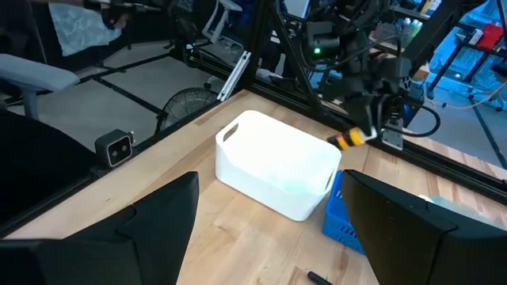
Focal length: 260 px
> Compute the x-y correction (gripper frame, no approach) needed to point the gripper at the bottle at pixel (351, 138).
17.6 cm right, 11.1 cm down
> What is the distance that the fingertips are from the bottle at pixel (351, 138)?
roughly 41.7 cm
